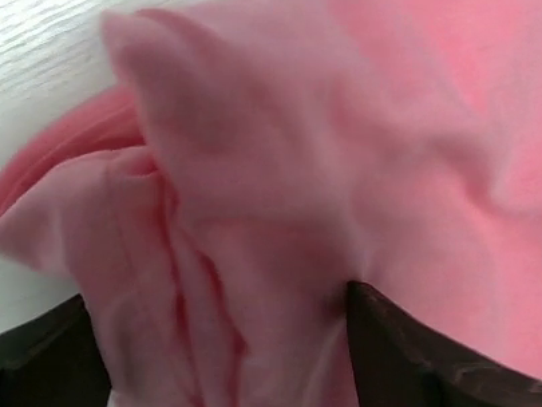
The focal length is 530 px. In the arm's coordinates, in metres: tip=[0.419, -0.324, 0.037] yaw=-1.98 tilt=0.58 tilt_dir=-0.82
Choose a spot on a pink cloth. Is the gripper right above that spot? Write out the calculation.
Pink cloth: pixel (447, 125)
Spot straight below the gripper: (233, 293)
Error right in the picture ≈ 0.055 m
Error up in the picture ≈ 0.047 m
Picture right, in the arm's axes = (cos(yaw), sin(yaw)) = (cos(-1.98), sin(-1.98)) = (-0.398, -0.917)
Picture up, in the arm's axes = (-sin(yaw), cos(yaw)) = (0.917, -0.398)
Move = error right · picture right + error up · picture up = 0.055 · (-0.398, -0.917) + 0.047 · (0.917, -0.398) = (0.021, -0.069) m
Target = tip + move = (0.419, -0.324) + (0.021, -0.069) = (0.440, -0.393) m
Length of the move = √(0.021² + (-0.069)²) = 0.072 m
Lined up (within 0.02 m)? 0.072 ≥ 0.02, so no
